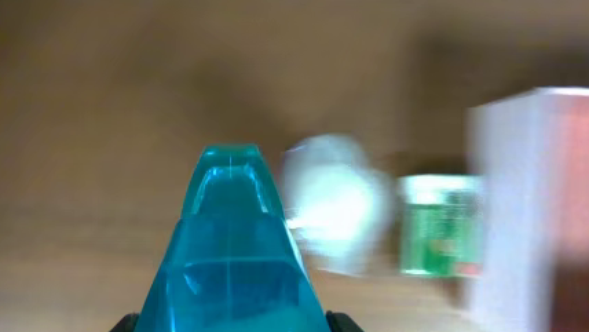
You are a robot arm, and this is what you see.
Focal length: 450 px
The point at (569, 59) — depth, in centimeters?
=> Looks like 43.9 centimeters.
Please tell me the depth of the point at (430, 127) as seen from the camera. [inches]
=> Around 16.6 inches.
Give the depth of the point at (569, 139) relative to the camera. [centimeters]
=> 43.5 centimeters from the camera.
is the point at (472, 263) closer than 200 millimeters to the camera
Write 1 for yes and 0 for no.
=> 0
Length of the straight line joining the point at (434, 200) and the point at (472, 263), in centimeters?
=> Roughly 7.0 centimeters.
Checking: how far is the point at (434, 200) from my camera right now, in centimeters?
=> About 39.1 centimeters.
